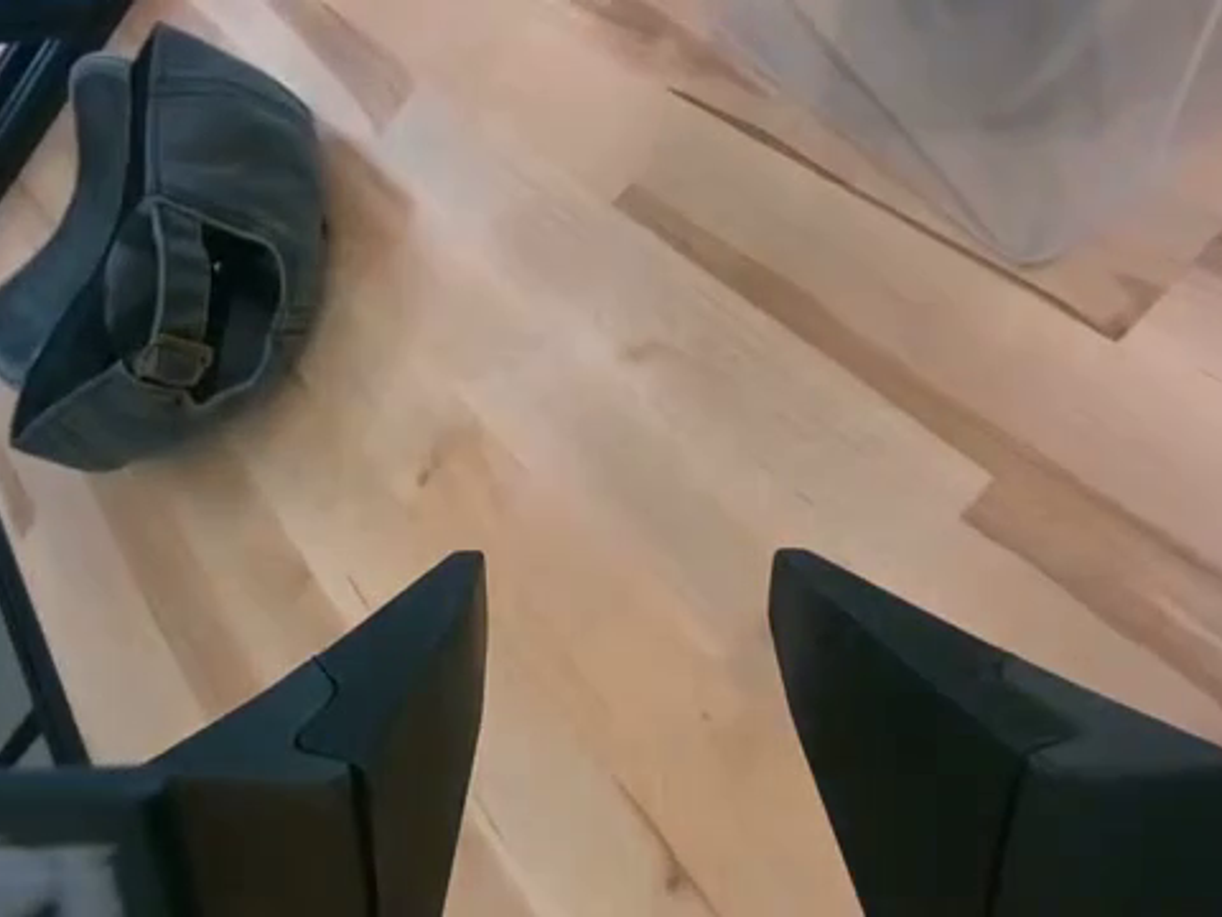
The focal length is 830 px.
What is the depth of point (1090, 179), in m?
0.217
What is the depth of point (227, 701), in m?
0.329
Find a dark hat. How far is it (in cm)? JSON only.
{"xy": [143, 327], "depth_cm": 33.7}
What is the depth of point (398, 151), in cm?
35.7
